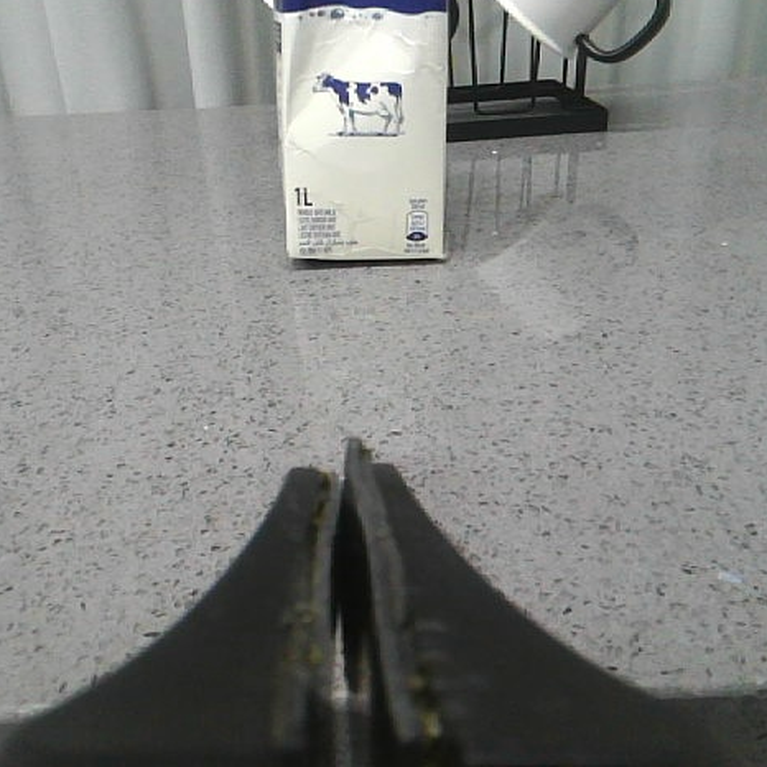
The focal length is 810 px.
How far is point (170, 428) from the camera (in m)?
0.27
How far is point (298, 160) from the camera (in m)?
0.36
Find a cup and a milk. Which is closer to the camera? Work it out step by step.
Cup: pixel (560, 9), depth ~ 52.5 cm
Milk: pixel (362, 41), depth ~ 33.9 cm
Depths: 33.9 < 52.5
Closer to the camera: milk
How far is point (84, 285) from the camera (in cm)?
38.8
